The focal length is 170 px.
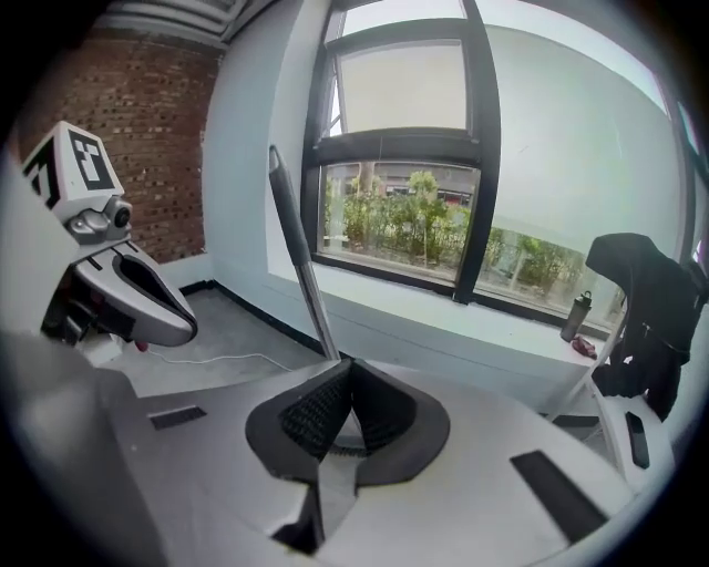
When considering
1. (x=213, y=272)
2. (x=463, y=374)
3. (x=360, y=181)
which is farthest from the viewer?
(x=213, y=272)

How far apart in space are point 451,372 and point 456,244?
56.1cm

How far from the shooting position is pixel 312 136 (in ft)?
2.48

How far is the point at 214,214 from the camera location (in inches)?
40.82

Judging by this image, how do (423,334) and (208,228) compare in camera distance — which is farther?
(208,228)

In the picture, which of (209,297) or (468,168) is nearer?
(468,168)

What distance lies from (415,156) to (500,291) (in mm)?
734

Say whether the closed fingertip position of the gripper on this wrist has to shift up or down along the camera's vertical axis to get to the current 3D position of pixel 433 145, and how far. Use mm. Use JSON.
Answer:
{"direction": "up", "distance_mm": 620}

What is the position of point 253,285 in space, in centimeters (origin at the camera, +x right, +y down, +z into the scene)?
(-62.7, 3.1, 95.8)

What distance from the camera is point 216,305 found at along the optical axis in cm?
112.3

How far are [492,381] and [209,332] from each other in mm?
1451

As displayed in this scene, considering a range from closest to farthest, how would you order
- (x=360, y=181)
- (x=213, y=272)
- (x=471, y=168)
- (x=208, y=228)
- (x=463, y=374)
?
(x=463, y=374) → (x=471, y=168) → (x=360, y=181) → (x=208, y=228) → (x=213, y=272)

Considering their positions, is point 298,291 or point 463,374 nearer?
point 463,374

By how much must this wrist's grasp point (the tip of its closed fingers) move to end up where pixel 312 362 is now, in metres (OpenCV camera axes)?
(-0.196, 0.355, 0.666)

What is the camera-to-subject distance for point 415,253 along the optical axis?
82.7 centimetres

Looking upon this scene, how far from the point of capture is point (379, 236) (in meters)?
0.90

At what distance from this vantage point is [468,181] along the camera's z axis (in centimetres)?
60.2

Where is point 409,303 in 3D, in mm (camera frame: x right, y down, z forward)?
(217, 93, 639)

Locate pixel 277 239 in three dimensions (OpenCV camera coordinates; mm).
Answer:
(-405, -214, 835)

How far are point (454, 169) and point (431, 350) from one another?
0.77m

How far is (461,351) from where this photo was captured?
48.2 cm

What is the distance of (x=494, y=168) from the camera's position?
46.0cm

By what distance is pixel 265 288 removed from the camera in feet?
2.94

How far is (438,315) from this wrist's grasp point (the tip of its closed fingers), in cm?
56.8

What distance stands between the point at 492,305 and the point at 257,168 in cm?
128.1

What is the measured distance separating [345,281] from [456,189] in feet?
2.22

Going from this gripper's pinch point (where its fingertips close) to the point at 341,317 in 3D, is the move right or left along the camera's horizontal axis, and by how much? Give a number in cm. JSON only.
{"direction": "left", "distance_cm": 4.3}
